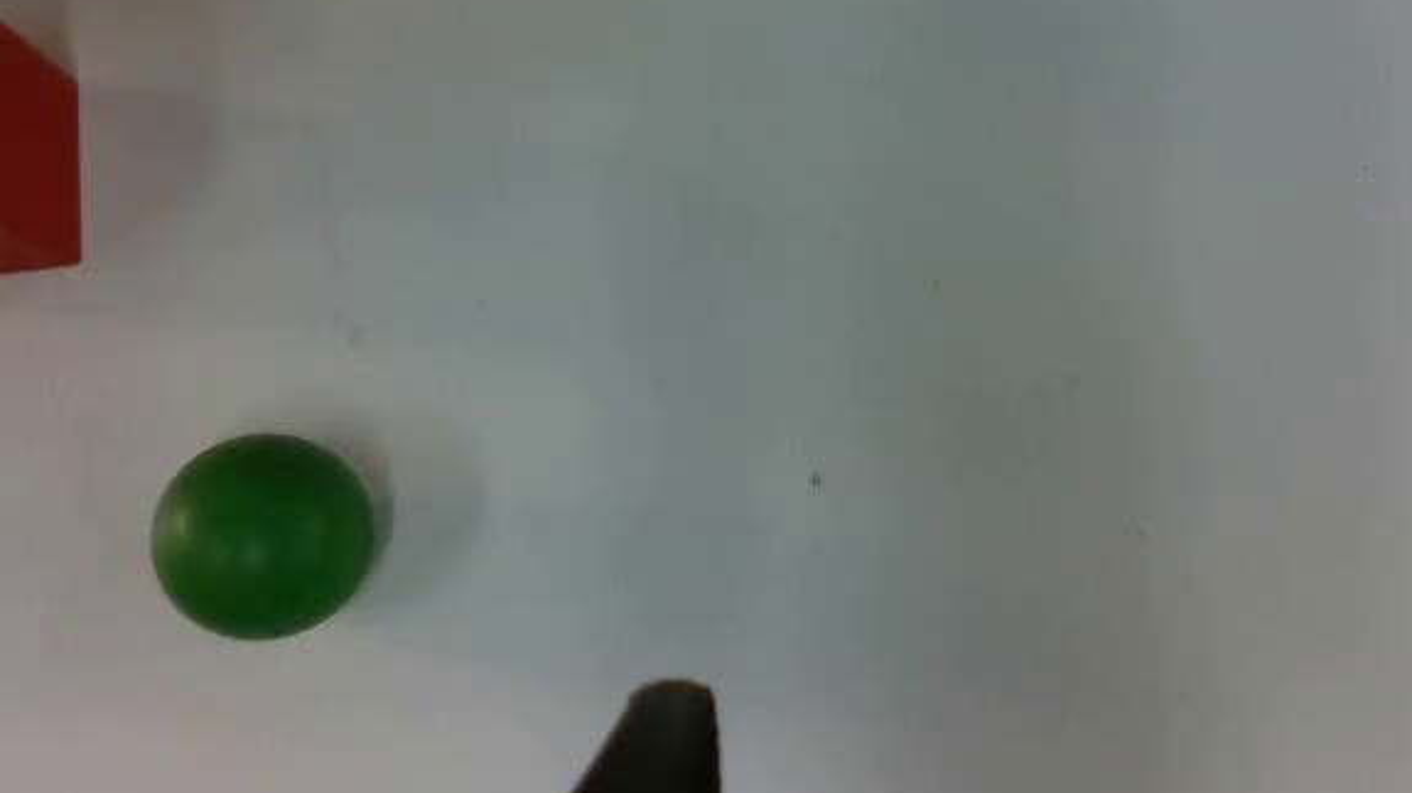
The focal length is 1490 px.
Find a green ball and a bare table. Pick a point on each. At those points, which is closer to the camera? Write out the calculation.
Green ball: at (261, 531), depth ≈ 31.2 cm
Bare table: at (1106, 367), depth ≈ 35.6 cm
Depths: 31.2 < 35.6
Answer: green ball
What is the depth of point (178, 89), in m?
0.37
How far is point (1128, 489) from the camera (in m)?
0.35
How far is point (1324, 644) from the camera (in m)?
0.34
